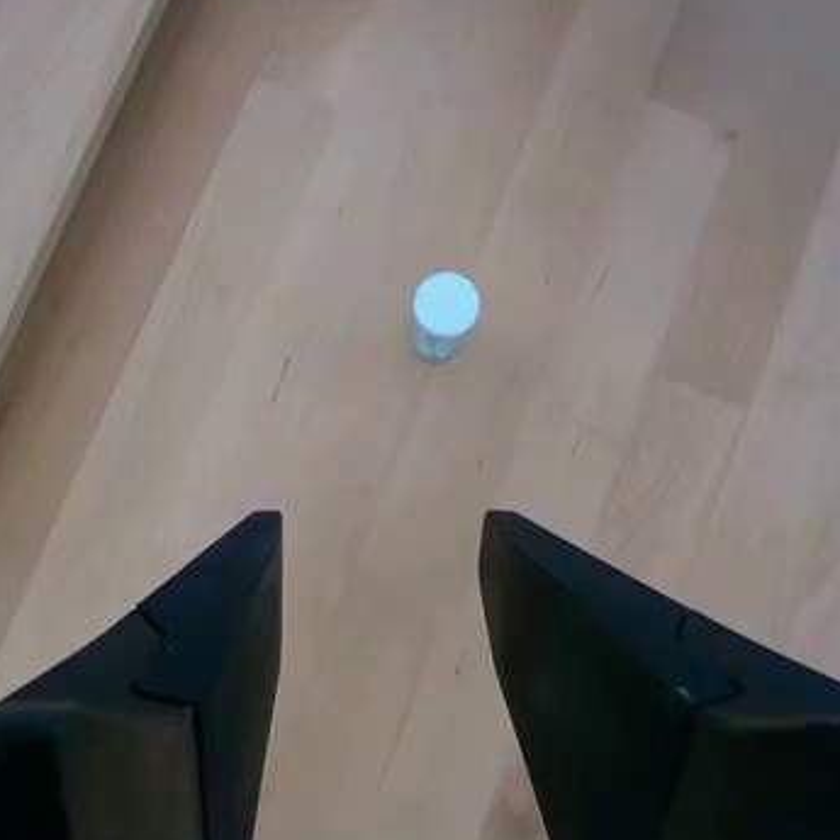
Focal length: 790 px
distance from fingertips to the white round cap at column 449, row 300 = 228 millimeters
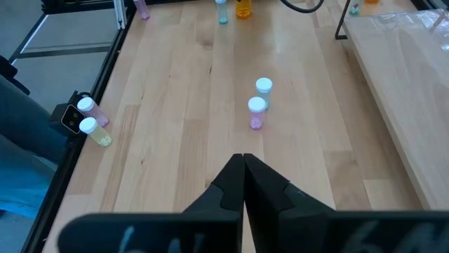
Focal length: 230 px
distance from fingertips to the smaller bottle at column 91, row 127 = 342 millimeters
